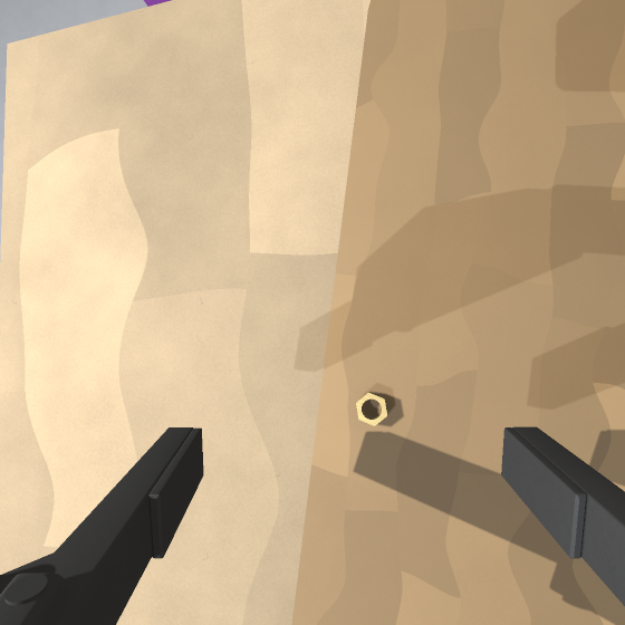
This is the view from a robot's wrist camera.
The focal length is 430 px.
In this photo, does the nut at (365, 416) lie less than 8 inches from the point the shot was taken from?

Yes.

need distance the nut at (365, 416) to the spot at pixel (260, 538)
(in inches) Number only.

2.3

Compute the depth of the spot at pixel (614, 57) in camera coordinates. (in inches) Number only.

5.7

What's the length of the vector from the spot at pixel (613, 3) to the spot at pixel (218, 489)? (in inches) Number only.

8.6

In the actual world, the spot at pixel (519, 185) is how far from the spot at pixel (334, 160)? (in inches) Number only.

2.6

Let me know the depth of the spot at pixel (260, 538). (in inches) Number only.

5.9

Guess how far the spot at pixel (364, 355) is from the lens. (in inches) Number only.

5.9

